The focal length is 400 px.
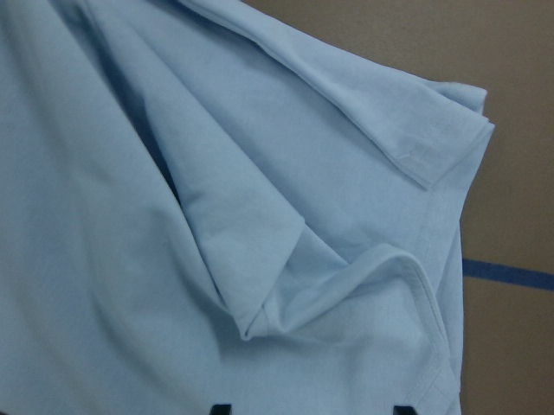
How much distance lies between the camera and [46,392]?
18.8 centimetres

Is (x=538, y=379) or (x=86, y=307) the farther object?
(x=538, y=379)

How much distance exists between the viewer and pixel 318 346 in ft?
0.677

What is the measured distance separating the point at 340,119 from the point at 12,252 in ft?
0.596

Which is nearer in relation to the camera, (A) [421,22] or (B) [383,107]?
(B) [383,107]

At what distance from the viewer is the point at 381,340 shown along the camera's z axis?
206 millimetres

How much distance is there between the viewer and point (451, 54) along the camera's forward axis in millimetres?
246

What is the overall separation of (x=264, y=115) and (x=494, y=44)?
0.512ft

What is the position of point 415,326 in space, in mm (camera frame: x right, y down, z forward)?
(72, 64, 212)

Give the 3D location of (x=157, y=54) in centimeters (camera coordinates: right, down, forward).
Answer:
(-6.2, -7.8, 20.6)

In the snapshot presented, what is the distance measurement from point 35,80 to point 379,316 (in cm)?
20.6

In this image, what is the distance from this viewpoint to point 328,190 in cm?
22.1

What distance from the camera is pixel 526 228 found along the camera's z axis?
233mm

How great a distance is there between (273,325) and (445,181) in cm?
12.4

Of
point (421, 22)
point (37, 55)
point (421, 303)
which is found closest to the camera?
point (37, 55)

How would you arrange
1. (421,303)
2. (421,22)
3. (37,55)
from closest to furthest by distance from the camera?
(37,55), (421,303), (421,22)

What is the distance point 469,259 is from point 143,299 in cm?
17.7

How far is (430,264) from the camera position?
0.721 ft

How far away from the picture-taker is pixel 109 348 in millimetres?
194

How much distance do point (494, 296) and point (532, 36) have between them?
16.9 cm

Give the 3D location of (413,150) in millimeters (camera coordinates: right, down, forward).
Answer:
(74, -30, 219)

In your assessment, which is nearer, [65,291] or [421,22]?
[65,291]

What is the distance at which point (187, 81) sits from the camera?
212mm
